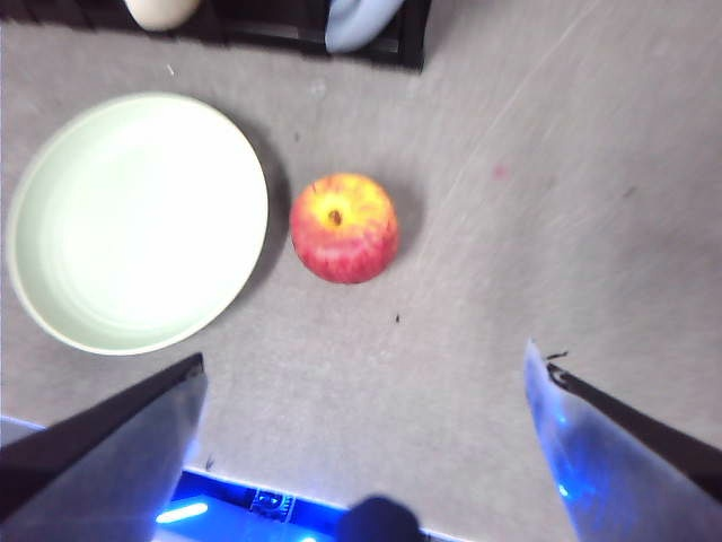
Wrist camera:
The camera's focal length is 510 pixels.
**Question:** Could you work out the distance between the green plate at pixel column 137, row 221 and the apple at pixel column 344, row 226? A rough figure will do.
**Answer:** Approximately 19 centimetres.

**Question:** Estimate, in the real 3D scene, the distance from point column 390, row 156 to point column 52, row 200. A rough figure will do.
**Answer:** Somewhere around 27 centimetres.

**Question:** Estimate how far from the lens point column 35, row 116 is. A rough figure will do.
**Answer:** Close to 43 centimetres.

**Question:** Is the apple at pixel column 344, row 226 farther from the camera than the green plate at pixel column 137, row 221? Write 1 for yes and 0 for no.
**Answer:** 0

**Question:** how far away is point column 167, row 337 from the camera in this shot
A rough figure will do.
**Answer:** 36 centimetres or so.

